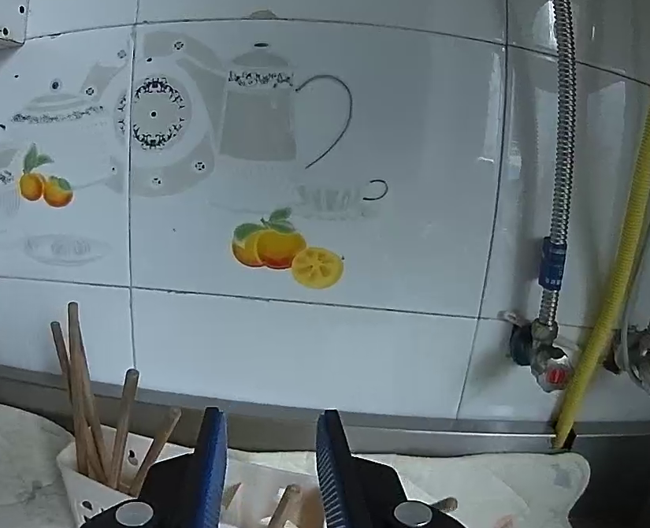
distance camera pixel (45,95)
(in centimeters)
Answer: ~39.1 cm.
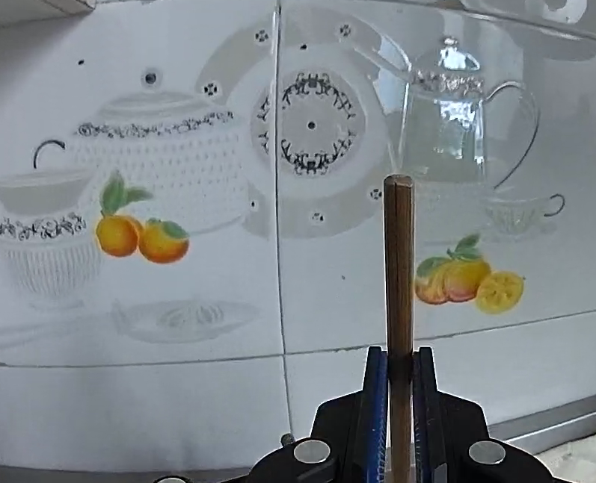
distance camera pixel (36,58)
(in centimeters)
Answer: ~25.5 cm.
